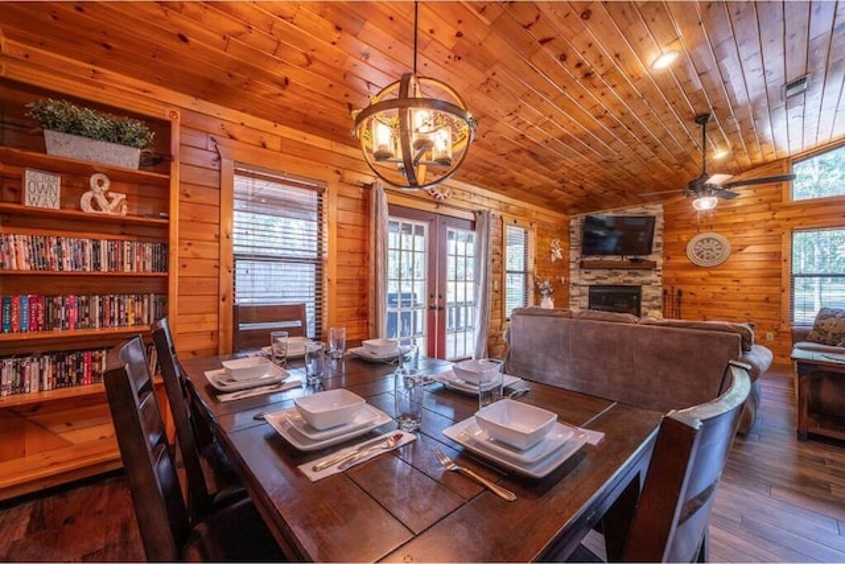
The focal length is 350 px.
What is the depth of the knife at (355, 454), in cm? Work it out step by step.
Edges: (311, 467), (401, 437)
True span parallel to the image plane ≈ 25.7 cm
Apparent span = √((401 - 311)² + (467 - 437)²) = 95 px
Distance from the camera = focal length · true span / apparent span = 350 · 25.7 / 95 = 94.7 cm
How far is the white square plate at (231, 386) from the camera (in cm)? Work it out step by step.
Edges: (207, 381), (289, 375)
True span parallel to the image plane ≈ 36.2 cm
Apparent span = √((289 - 207)² + (381 - 375)²) = 82 px
Distance from the camera = focal length · true span / apparent span = 350 · 36.2 / 82 = 154.5 cm
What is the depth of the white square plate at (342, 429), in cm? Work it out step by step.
Edges: (285, 417), (382, 412)
True span parallel to the image plane ≈ 29.7 cm
Apparent span = √((382 - 285)² + (417 - 412)²) = 97 px
Distance from the camera = focal length · true span / apparent span = 350 · 29.7 / 97 = 107.2 cm
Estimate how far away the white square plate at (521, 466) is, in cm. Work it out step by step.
Edges: (445, 430), (589, 443)
True span parallel to the image plane ≈ 38.5 cm
Apparent span = √((589 - 445)² + (443 - 430)²) = 145 px
Distance from the camera = focal length · true span / apparent span = 350 · 38.5 / 145 = 92.9 cm
